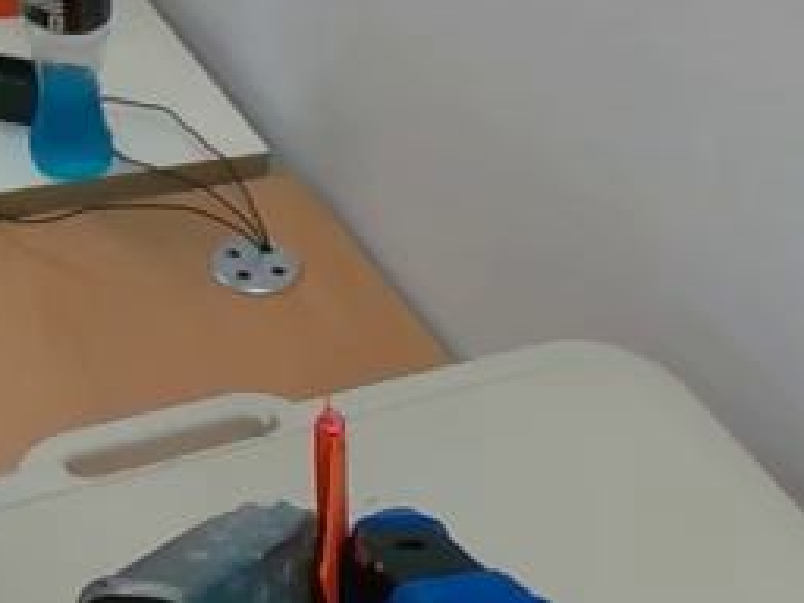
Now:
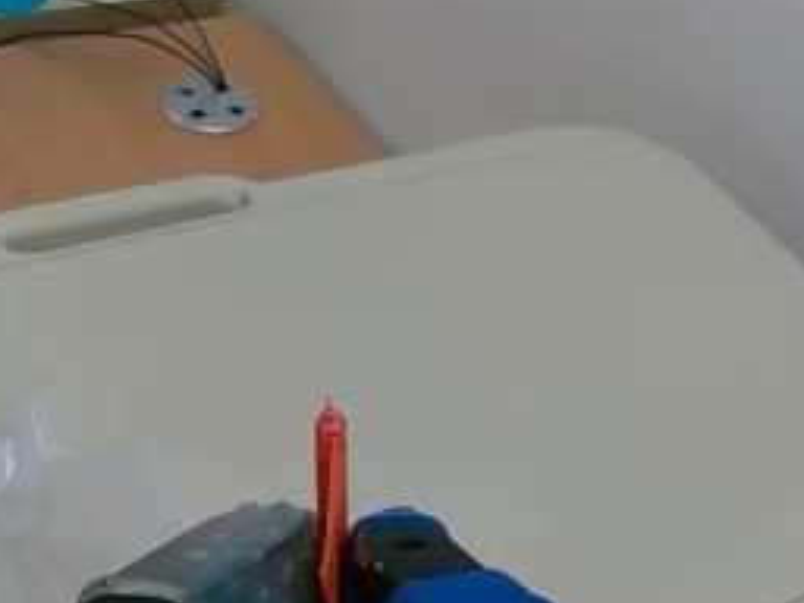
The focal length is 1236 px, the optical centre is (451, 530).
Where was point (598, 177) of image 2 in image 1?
[589, 389]
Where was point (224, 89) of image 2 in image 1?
[268, 250]
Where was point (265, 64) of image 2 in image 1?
[306, 225]
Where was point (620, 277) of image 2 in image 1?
[603, 488]
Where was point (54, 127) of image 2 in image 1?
[114, 290]
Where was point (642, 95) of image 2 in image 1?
[640, 292]
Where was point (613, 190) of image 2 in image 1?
[603, 402]
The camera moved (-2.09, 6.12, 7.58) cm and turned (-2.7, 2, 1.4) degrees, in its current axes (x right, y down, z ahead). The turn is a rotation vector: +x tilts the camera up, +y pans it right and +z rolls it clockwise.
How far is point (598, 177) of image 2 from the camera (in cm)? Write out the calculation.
Match in image 1: (589, 389)
Lens distortion: small
Corrected for the turn = (589, 389) rotated by (2.7, -2, -1.4) degrees = (542, 327)
Parallax in y = 327 - 177 = 150 px
Pixels from centre = 327 - 530 = -203 px
Depth = (focal length * move down - pixels from centre * move ahead) / parallax = (1236 * 6.12 - (-203) * 7.58) / 150 = (7564.32 - (-1538.74)) / 150 = 9103.06 / 150 = 60.7 cm
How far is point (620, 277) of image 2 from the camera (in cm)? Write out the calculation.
Match in image 1: (603, 488)
Lens distortion: small
Corrected for the turn = (603, 488) rotated by (2.7, -2, -1.4) degrees = (558, 427)
Parallax in y = 427 - 277 = 150 px
Pixels from centre = 427 - 530 = -103 px
Depth = (focal length * move down - pixels from centre * move ahead) / parallax = (1236 * 6.12 - (-103) * 7.58) / 150 = (7564.32 - (-780.74)) / 150 = 8345.06 / 150 = 55.6 cm
